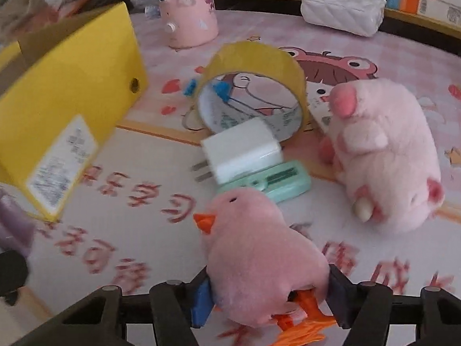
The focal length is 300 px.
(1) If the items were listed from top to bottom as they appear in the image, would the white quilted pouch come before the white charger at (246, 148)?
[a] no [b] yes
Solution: [b] yes
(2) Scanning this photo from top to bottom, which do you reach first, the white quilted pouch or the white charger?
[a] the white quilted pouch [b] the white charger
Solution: [a] the white quilted pouch
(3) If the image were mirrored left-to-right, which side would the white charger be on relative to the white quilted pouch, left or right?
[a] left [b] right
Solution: [b] right
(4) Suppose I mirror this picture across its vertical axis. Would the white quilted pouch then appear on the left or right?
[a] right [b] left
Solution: [b] left
